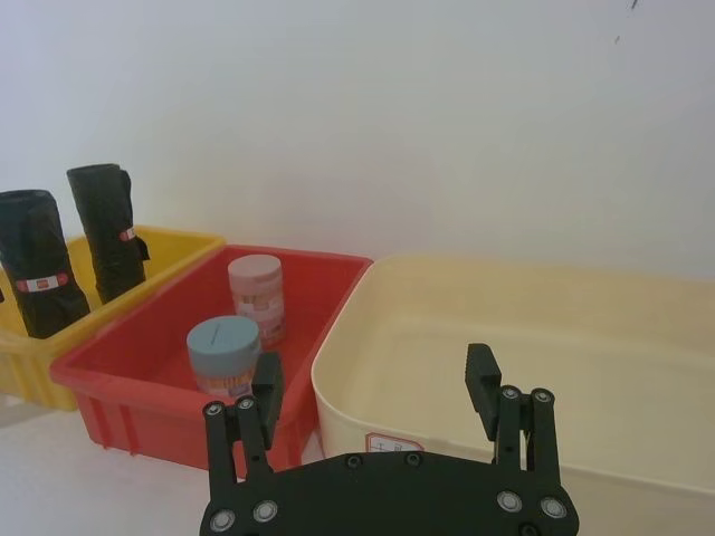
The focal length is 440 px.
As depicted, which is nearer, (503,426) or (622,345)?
(503,426)

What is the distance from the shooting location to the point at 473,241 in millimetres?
495

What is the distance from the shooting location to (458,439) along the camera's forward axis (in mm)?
333

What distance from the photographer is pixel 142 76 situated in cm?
53.3

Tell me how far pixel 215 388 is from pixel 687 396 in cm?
38.3

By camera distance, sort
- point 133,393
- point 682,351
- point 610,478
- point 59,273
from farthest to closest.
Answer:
point 682,351 → point 59,273 → point 133,393 → point 610,478

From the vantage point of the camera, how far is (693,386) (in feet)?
1.242

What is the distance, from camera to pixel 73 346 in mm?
340

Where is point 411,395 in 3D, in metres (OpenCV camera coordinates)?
(0.049, 0.109, 0.377)

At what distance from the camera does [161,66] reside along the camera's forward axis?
51.6 cm

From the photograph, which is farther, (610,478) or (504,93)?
(504,93)

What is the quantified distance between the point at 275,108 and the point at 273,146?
0.045 m

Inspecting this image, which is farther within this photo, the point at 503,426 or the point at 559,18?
the point at 559,18

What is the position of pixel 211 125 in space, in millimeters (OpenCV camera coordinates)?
(-174, -174, 534)

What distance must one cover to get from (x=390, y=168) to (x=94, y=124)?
41.9 cm

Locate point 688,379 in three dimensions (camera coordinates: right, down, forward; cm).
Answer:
(29.7, 9.9, 38.7)

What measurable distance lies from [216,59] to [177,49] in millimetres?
53

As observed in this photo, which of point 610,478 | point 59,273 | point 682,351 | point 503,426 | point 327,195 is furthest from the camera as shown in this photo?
point 327,195

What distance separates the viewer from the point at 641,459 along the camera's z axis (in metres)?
0.313

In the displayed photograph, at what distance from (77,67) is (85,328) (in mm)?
396

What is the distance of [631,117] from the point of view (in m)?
0.393

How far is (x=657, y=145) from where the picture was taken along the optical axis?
0.400 meters

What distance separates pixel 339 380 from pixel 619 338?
0.942ft
